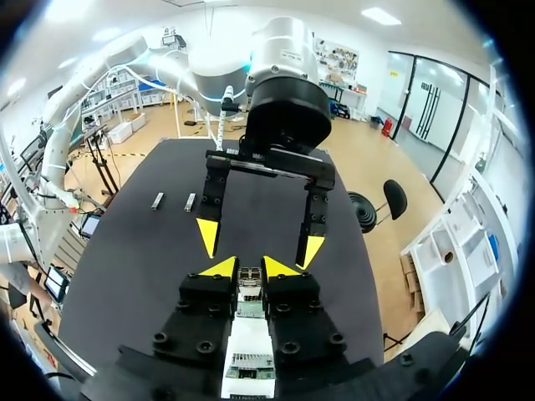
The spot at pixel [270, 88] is 0.288 m above the table.
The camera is 0.309 m above the table.
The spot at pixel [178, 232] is 0.000 m above the table.
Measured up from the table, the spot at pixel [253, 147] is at 0.226 m.
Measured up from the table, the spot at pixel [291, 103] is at 0.282 m.
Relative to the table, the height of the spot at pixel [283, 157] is 0.220 m.
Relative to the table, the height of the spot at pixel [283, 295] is 0.226 m.
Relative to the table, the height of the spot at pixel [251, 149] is 0.223 m.
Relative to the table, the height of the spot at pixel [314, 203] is 0.183 m.
